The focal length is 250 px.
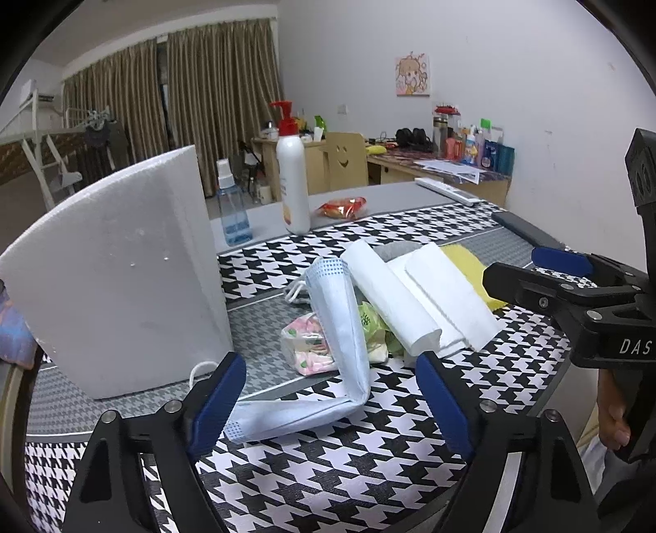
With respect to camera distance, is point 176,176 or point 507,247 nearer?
point 176,176

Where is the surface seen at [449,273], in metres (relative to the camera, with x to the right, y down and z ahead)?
(0.115, -0.012, 0.224)

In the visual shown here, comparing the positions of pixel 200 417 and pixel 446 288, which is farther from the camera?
pixel 446 288

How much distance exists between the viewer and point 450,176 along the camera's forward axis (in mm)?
722

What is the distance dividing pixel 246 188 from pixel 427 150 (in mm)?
2573

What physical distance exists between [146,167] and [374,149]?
111.2 centimetres

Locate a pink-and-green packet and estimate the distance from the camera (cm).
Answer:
(308, 345), 17.8 cm

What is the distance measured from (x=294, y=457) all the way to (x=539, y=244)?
47.4 centimetres

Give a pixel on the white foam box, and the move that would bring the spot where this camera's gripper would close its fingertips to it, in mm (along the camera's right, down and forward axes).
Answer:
(123, 271), offset (-119, -43, -21)

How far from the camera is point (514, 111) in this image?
28.48 inches

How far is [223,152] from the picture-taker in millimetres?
3018

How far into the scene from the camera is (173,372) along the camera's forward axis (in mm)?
165

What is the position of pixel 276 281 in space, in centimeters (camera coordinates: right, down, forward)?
(-6.0, -0.4, 28.2)

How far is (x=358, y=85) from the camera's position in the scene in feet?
5.139

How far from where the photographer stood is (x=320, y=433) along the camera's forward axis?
0.147m

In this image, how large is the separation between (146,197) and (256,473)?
0.566 ft

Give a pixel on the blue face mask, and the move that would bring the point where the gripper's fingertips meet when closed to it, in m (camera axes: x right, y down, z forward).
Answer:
(340, 340), offset (0.006, -0.004, 0.010)

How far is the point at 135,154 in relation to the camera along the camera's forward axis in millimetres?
2331

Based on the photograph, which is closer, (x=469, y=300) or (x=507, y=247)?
(x=469, y=300)

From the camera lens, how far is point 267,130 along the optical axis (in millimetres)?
2575
